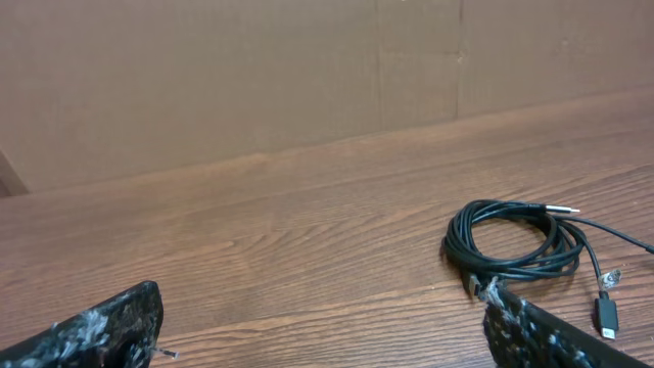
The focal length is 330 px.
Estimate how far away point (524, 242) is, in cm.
33.4
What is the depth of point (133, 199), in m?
0.54
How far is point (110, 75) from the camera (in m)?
0.54
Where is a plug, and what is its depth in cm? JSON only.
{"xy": [605, 305], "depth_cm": 25.1}
